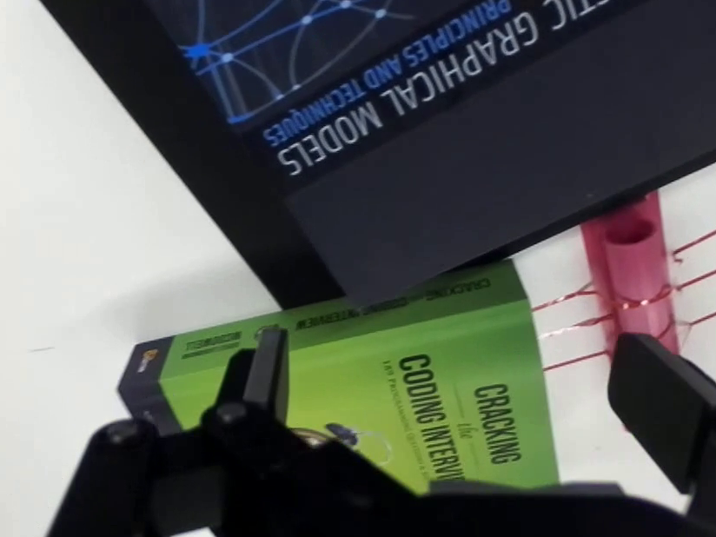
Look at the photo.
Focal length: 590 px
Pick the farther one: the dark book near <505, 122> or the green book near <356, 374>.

Looks like the green book.

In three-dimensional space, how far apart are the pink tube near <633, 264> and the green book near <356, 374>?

~16.8 cm

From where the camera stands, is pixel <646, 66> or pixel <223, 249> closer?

Pixel <646, 66>, I think.

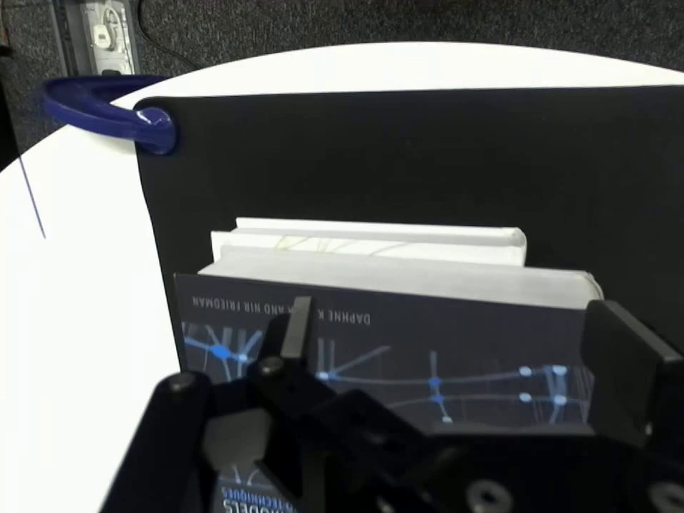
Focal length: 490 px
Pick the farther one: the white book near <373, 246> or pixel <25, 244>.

Looks like pixel <25, 244>.

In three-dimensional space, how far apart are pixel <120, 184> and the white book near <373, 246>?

~19.2 cm

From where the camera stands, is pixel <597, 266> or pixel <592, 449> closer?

Pixel <592, 449>, I think.

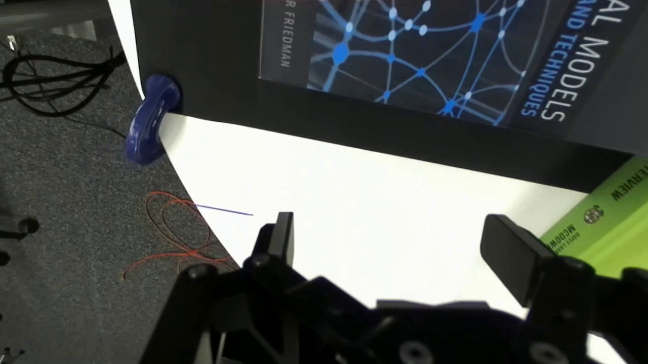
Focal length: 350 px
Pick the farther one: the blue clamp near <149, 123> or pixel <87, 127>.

Looks like pixel <87, 127>.

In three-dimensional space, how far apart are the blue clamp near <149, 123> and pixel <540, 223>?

~36.2 cm

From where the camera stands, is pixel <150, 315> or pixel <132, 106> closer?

Pixel <132, 106>, I think.

